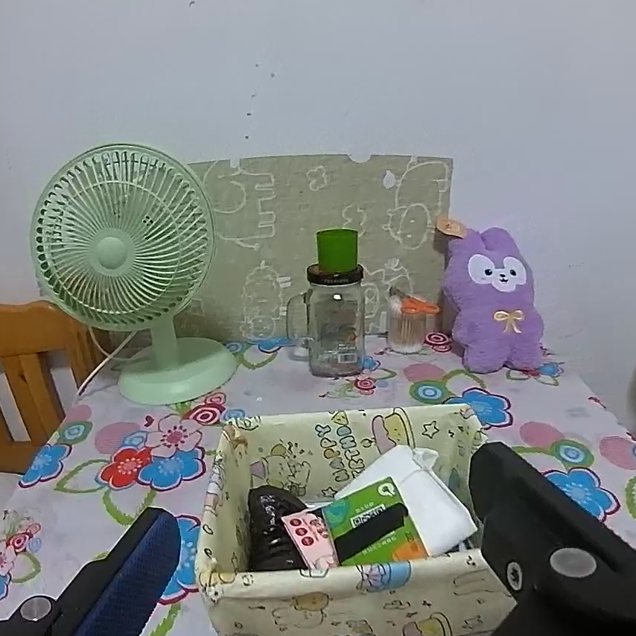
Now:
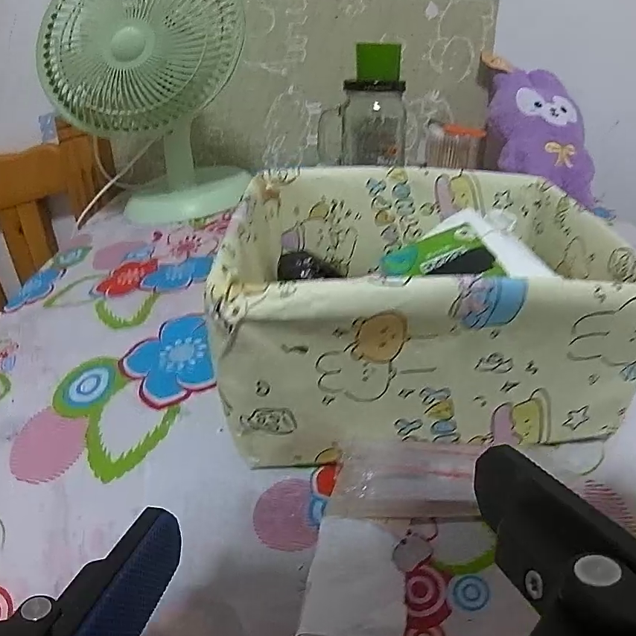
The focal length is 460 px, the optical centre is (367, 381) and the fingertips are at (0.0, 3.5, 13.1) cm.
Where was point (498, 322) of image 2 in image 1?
[393, 587]
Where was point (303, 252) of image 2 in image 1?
[267, 486]
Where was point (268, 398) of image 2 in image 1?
[242, 629]
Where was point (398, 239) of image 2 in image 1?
[343, 467]
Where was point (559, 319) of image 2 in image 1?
[441, 579]
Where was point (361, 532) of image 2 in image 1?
out of view
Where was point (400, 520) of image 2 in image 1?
out of view
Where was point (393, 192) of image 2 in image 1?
[337, 433]
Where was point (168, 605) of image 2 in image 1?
out of view
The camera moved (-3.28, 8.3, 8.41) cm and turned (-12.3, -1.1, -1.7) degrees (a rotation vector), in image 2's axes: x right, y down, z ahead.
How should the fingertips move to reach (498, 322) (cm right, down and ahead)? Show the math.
In image 1: (393, 587)
Lens distortion: too large to triangulate
Depth by eye ≈ 16.8 cm
Right of the camera ≈ 5.0 cm
Down from the camera ≈ -2.2 cm
Offset = (right, down, depth) − fingertips = (5.0, -2.2, 16.8) − (0.0, 3.5, 13.1) = (5.0, -5.7, 3.7) cm
Would the fingertips close on that exact spot? no
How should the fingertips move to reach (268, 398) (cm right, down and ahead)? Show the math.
In image 1: (242, 629)
Lens distortion: too large to triangulate
Depth by eye ≈ 17.7 cm
Right of the camera = (x − centre x) × depth ÷ focal length = (268 − 367) × 17.7 ÷ 460 = -3.8 cm
Down from the camera = (y − centre y) × depth ÷ focal length = (398 − 381) × 17.7 ÷ 460 = 0.7 cm
Offset = (right, down, depth) − fingertips = (-3.8, 0.7, 17.7) − (0.0, 3.5, 13.1) = (-3.8, -2.8, 4.6) cm
Would the fingertips close on that exact spot? no
